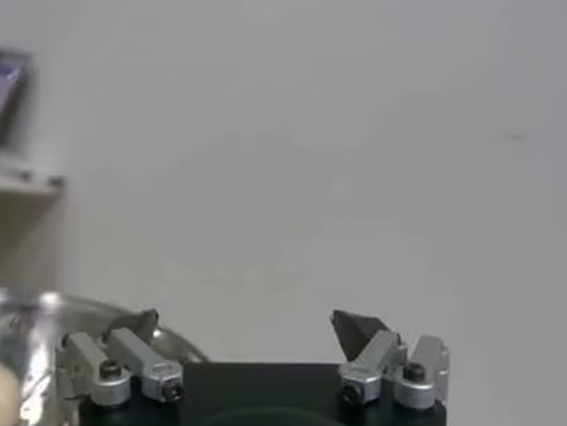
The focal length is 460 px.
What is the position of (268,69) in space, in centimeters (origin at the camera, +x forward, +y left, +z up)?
(57.6, 2.1, 18.0)

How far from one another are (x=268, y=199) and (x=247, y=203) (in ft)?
0.115

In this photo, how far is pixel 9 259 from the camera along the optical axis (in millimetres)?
1072

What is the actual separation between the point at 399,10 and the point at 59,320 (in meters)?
0.449

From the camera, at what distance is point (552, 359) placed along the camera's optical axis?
36.2 cm

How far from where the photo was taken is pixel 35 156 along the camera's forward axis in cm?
100.7

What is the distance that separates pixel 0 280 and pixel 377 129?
1.063m

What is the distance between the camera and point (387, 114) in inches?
18.55

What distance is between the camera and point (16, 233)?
3.447 feet

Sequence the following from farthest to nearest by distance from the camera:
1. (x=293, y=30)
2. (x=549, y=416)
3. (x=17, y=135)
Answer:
1. (x=17, y=135)
2. (x=293, y=30)
3. (x=549, y=416)

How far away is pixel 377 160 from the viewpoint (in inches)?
18.63

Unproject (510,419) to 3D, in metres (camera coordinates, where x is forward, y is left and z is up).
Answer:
(0.377, -0.173, -0.159)

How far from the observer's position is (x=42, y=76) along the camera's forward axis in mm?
1013

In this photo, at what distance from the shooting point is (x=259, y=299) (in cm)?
55.6

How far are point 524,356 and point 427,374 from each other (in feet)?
0.853

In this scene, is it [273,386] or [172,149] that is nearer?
[273,386]

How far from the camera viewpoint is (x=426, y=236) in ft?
1.428

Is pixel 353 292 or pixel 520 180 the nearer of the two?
pixel 520 180

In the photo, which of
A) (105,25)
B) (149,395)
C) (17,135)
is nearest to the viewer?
(149,395)

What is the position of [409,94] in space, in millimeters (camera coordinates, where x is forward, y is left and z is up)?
(458, -119, 114)

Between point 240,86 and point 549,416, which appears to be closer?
point 549,416

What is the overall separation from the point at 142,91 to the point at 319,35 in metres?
0.353

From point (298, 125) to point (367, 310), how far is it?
0.721 feet
